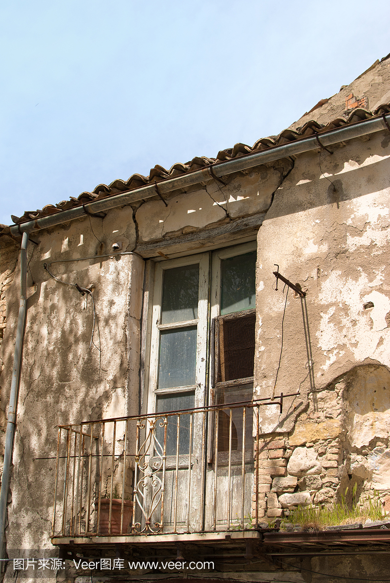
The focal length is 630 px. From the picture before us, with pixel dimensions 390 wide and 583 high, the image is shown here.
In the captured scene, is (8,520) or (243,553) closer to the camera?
(243,553)

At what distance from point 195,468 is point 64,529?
1.12 meters

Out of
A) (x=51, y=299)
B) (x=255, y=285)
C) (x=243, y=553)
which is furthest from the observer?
(x=51, y=299)

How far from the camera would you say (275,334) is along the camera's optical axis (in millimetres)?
4918

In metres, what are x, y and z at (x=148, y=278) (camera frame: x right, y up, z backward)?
(-0.44, 0.13, -5.97)

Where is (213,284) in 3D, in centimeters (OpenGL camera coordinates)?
(17, 6, -565)

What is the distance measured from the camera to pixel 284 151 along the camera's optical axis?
502 centimetres

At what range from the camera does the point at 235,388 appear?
5.13m

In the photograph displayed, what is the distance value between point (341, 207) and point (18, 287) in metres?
3.45

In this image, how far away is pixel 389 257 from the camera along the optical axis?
15.1 feet

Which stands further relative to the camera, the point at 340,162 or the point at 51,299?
the point at 51,299

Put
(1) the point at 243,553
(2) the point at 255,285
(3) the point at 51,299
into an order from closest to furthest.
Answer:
(1) the point at 243,553, (2) the point at 255,285, (3) the point at 51,299

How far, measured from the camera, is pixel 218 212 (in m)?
5.58

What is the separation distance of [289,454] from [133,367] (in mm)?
1696

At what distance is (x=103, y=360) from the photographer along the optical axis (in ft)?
18.7

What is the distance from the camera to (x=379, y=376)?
4.49m

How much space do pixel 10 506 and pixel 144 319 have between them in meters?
2.04

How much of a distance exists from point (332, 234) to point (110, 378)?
228 cm

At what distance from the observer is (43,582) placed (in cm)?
521

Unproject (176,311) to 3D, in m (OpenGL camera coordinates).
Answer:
(-0.17, -0.18, -5.79)

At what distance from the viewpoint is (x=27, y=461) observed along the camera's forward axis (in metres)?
5.71

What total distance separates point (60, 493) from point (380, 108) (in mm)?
4072

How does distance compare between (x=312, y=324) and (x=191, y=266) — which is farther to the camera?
(x=191, y=266)
